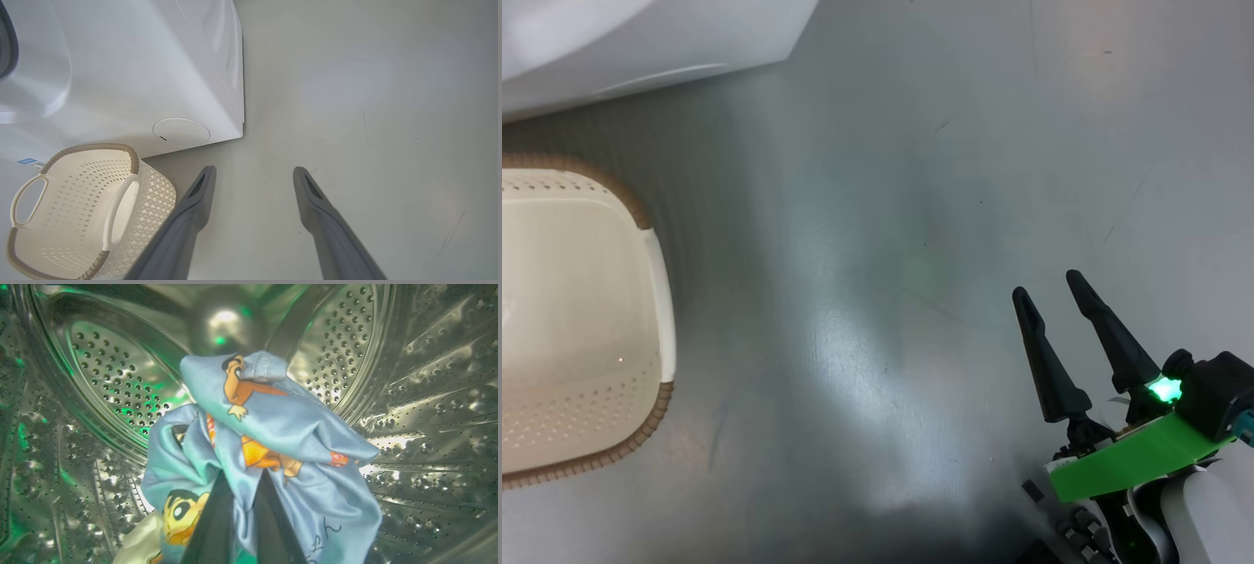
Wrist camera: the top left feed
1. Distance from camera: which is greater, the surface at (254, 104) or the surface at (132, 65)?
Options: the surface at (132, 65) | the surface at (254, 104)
the surface at (254, 104)
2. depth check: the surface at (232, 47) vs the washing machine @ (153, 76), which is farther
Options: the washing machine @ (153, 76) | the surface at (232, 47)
the surface at (232, 47)
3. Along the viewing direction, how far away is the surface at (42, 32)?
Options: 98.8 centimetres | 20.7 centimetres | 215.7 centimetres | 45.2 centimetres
20.7 centimetres
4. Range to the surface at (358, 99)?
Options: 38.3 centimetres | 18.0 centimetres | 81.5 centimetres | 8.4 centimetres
38.3 centimetres
